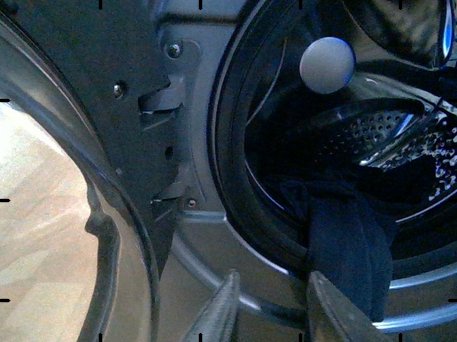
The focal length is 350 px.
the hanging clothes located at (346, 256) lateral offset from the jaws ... 12cm right
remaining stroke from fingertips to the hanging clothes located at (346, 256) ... 26cm
